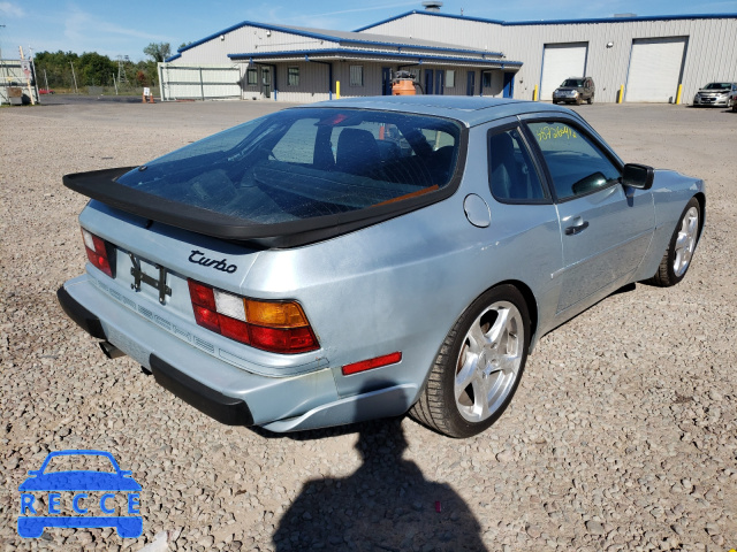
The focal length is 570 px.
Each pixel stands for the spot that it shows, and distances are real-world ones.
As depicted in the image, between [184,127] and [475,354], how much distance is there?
17573mm

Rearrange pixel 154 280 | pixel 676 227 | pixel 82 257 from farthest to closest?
pixel 82 257 → pixel 676 227 → pixel 154 280

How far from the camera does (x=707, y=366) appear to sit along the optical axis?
3.37 meters

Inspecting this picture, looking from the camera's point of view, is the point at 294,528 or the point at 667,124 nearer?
the point at 294,528

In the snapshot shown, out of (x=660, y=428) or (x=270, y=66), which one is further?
(x=270, y=66)

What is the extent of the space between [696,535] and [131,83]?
77501 millimetres

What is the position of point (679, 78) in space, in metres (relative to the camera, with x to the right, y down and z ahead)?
(21.01, -13.32, 38.22)

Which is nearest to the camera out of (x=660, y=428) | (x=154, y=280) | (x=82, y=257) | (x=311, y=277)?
(x=311, y=277)

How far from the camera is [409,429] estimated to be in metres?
2.76

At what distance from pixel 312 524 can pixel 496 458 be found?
89 cm

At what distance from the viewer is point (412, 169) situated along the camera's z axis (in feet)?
8.16

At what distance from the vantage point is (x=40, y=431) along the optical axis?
2693mm

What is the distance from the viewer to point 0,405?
2.88 m

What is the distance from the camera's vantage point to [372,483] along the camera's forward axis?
2.42 meters

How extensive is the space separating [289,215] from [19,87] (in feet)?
110

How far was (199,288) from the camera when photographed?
210cm

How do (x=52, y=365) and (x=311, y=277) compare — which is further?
(x=52, y=365)

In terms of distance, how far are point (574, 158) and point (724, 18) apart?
41933mm

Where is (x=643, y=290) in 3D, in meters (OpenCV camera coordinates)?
(2.22, 0.12, 4.57)

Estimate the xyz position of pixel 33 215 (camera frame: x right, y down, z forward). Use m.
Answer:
(-3.85, -0.70, 6.52)

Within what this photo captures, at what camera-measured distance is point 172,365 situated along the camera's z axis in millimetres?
2164

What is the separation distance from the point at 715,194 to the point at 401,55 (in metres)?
32.0

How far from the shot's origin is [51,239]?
5.61 metres
